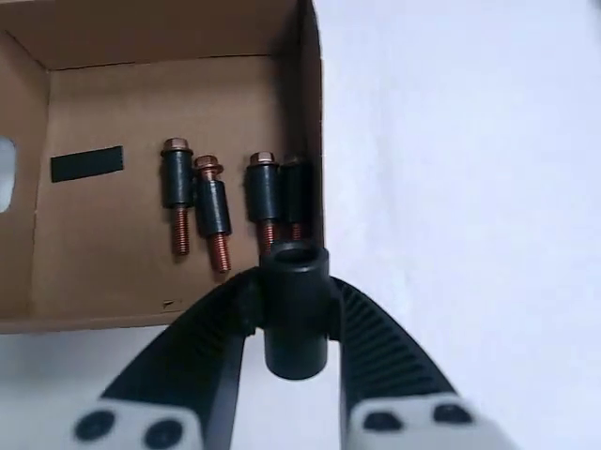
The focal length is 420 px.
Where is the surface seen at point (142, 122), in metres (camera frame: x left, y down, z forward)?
(0.110, -0.068, 0.281)

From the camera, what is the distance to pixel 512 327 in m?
0.250

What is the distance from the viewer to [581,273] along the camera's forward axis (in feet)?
0.833

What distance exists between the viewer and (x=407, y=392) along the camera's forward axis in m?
0.085

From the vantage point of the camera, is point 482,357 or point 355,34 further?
point 355,34

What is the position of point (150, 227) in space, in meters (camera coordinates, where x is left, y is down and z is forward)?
(0.100, 0.001, 0.268)

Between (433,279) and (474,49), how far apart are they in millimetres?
157

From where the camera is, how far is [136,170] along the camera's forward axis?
0.275m

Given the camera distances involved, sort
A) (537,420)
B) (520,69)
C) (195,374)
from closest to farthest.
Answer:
(195,374) < (537,420) < (520,69)

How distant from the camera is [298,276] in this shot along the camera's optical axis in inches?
4.68

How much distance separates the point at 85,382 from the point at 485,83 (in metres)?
0.312

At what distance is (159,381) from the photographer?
87 millimetres

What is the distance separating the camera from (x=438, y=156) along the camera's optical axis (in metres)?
0.271

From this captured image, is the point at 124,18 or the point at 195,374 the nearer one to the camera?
the point at 195,374

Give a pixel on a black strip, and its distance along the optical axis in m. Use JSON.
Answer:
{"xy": [87, 164], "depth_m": 0.277}

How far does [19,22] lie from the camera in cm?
24.5

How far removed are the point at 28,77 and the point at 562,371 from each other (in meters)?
0.373

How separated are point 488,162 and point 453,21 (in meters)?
0.102

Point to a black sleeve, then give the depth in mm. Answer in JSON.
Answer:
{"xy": [296, 328], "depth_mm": 126}
